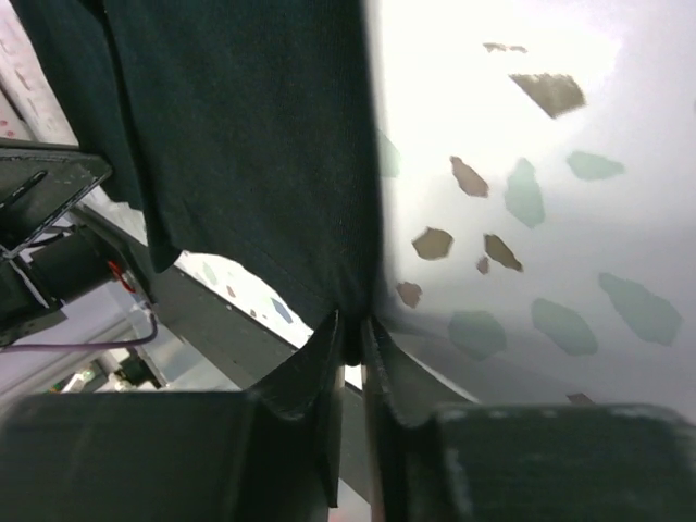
> is pixel (392, 351) nearer to camera compared to pixel (533, 30)
(yes/no)
no
> distance from camera to pixel (487, 87) (cm)? Number only.
7.5
> Distance of pixel (307, 195) from the lens (cm)? Number only.
12.9
